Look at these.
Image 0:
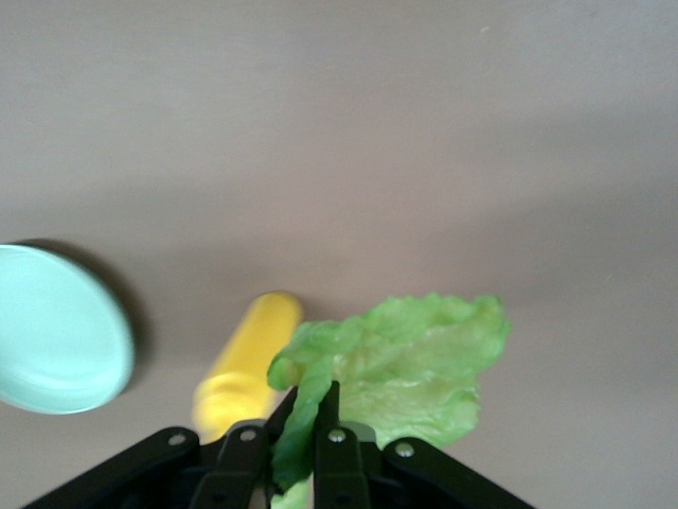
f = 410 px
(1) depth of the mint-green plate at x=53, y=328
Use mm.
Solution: About 433 mm.
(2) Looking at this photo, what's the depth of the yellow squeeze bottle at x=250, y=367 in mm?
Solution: About 290 mm.
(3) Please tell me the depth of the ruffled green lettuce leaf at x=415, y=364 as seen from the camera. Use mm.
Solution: About 159 mm.
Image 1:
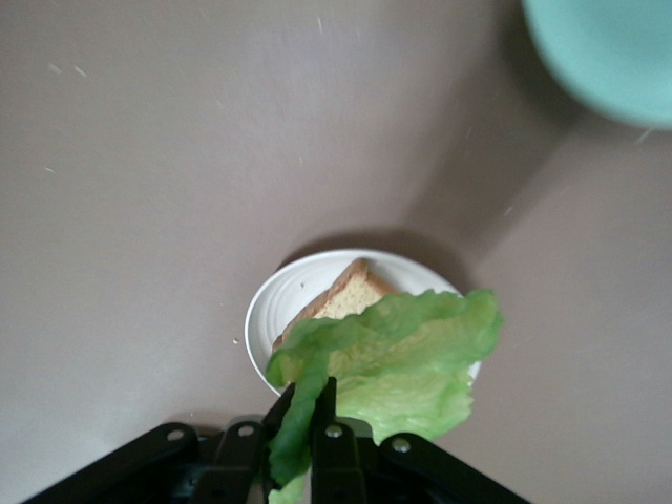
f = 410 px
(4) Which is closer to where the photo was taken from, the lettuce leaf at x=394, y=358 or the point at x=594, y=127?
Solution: The lettuce leaf at x=394, y=358.
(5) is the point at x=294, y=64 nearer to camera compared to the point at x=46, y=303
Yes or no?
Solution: Yes.
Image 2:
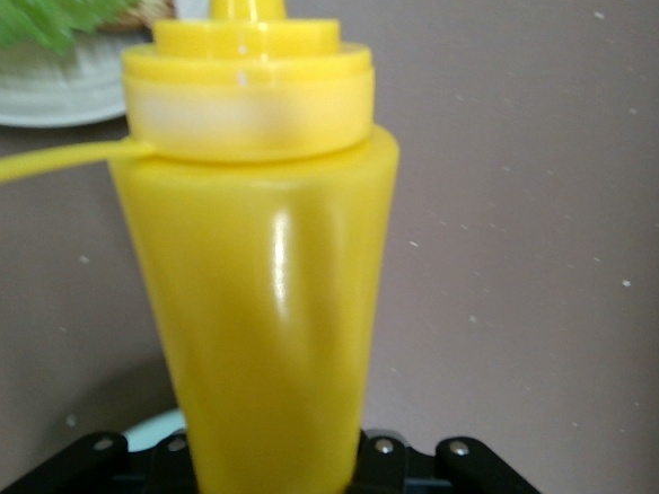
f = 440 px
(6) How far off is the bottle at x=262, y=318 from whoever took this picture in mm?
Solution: About 95 mm.
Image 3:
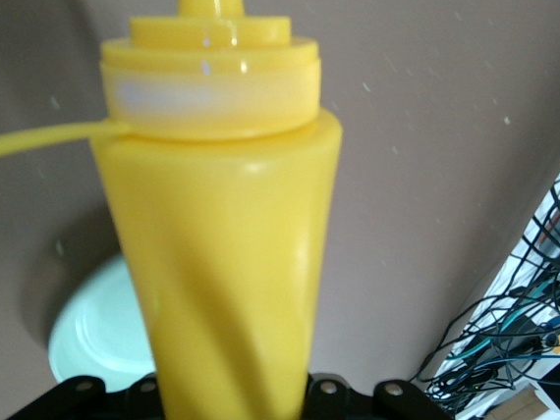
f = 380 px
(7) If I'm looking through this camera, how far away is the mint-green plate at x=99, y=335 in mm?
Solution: About 263 mm.
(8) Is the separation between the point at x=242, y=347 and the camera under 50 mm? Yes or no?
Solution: No.
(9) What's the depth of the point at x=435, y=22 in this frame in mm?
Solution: About 240 mm.
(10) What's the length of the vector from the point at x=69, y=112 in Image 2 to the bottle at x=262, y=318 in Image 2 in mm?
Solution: About 148 mm.
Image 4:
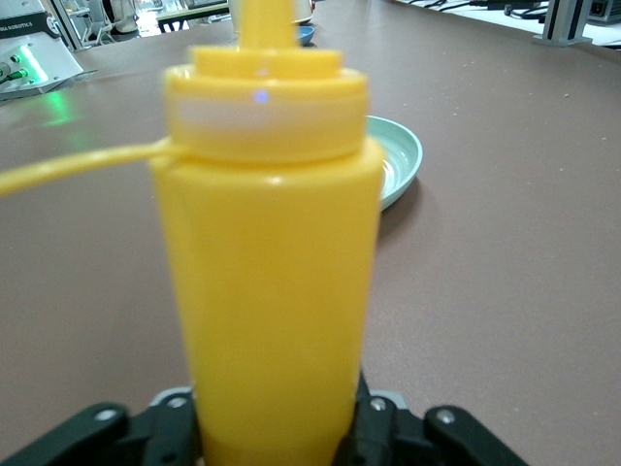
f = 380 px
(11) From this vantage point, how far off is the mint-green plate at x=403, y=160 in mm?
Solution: About 319 mm.
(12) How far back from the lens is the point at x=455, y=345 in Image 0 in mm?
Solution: About 158 mm.
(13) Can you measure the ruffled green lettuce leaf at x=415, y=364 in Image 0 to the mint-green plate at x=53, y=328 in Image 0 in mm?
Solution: About 435 mm.
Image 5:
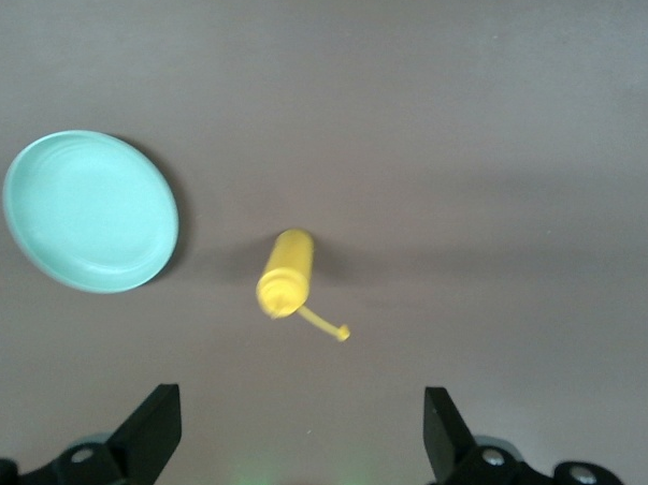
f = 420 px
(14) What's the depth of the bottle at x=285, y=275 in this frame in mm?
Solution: About 385 mm.
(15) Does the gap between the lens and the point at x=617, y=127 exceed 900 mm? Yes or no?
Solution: No.
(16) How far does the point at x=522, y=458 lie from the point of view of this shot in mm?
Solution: About 650 mm.
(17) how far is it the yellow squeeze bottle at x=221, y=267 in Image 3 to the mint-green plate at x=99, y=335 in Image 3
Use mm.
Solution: About 237 mm.
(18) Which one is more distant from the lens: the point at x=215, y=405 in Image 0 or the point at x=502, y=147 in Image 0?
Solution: The point at x=502, y=147 in Image 0.
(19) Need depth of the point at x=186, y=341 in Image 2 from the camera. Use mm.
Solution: About 95 mm.
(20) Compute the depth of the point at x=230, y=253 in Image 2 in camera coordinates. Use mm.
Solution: About 92 mm.
